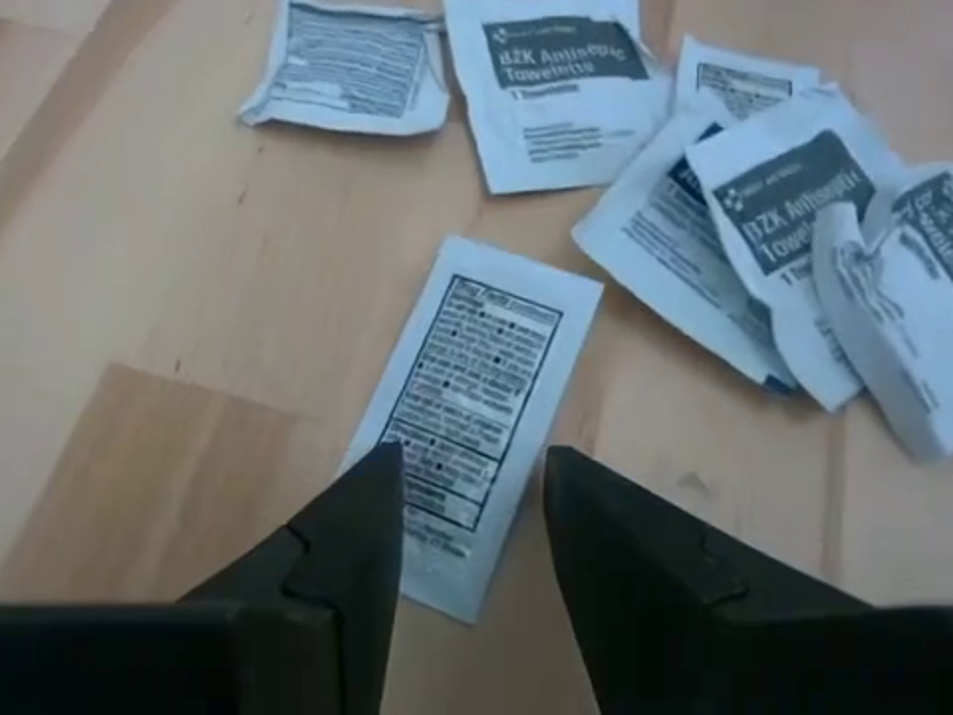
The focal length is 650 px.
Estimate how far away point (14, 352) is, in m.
0.118
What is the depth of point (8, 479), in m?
0.108
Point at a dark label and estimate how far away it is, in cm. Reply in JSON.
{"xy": [546, 50], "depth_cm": 14.7}
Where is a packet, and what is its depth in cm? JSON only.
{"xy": [354, 78], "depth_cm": 14.3}
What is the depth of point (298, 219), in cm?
12.9
